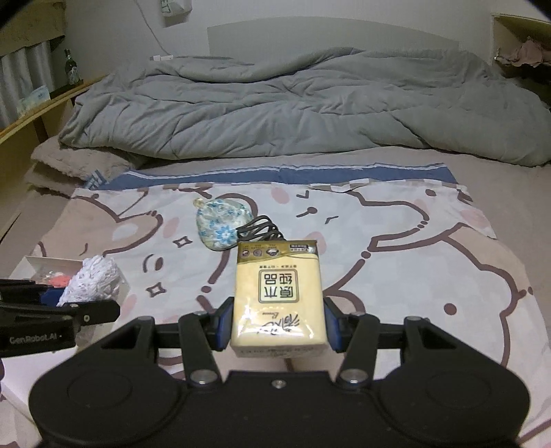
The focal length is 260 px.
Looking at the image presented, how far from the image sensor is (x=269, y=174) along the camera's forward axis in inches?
21.10

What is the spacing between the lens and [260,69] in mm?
781

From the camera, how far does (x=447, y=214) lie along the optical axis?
384 mm

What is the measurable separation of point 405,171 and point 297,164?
251 millimetres

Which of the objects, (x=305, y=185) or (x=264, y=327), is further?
(x=305, y=185)

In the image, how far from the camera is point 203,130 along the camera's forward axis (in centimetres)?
61.8

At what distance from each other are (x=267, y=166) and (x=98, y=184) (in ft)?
1.532

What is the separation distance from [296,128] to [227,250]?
397 millimetres

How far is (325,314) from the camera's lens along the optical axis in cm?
12.3

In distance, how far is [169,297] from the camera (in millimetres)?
323

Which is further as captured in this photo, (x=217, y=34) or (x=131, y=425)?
(x=217, y=34)

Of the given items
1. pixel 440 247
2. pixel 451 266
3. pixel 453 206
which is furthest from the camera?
pixel 453 206

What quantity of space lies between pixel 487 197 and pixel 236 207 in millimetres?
536

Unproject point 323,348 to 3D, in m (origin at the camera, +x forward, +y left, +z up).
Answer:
(0.118, -0.021, -0.053)

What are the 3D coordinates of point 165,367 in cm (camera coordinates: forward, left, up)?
(24.6, 13.0, -14.4)

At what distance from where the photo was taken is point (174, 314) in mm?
304

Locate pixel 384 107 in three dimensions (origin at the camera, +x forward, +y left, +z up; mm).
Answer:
(585, -280, 357)

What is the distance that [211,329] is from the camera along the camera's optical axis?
0.098 meters

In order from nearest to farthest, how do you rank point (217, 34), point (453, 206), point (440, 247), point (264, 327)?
point (264, 327) < point (440, 247) < point (453, 206) < point (217, 34)

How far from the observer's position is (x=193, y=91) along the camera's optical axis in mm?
697

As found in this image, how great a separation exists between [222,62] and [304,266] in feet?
3.446

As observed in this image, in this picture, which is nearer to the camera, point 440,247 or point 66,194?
point 440,247

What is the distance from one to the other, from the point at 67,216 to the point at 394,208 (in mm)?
718
